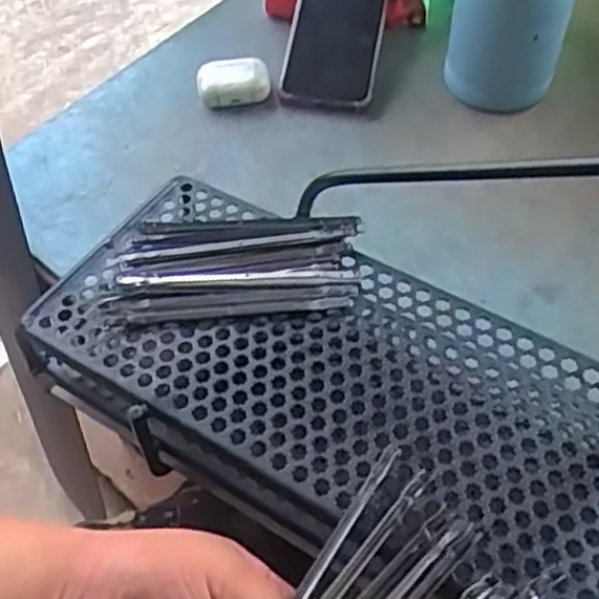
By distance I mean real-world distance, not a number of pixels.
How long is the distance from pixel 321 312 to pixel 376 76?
29.9 centimetres

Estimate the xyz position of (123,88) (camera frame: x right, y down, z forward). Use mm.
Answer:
(-149, -179, 643)

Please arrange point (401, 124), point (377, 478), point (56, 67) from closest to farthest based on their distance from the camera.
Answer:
point (377, 478) → point (401, 124) → point (56, 67)

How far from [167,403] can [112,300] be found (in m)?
0.071

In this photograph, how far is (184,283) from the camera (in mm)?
420

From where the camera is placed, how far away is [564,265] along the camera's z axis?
53.2 cm

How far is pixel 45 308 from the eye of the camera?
42.1 cm

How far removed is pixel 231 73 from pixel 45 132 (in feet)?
0.523

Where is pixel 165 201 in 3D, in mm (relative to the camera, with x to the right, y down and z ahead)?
(-84, -61, 474)

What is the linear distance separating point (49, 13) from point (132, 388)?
134.1cm

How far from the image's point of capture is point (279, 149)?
2.004 feet

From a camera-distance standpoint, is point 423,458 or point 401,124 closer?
point 423,458

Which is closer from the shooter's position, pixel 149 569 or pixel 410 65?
pixel 149 569

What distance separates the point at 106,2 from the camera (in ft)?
4.873

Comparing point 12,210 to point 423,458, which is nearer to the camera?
point 423,458

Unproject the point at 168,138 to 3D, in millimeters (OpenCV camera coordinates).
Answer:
(-105, -129, 610)

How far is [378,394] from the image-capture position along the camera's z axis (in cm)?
38.2

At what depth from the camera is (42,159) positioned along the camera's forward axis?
1.969 feet

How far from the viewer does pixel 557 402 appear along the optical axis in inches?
14.94

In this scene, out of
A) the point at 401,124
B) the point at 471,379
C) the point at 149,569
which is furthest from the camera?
the point at 401,124

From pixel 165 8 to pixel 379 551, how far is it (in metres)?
1.397

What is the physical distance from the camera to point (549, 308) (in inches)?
20.16

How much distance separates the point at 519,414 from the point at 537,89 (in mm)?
329
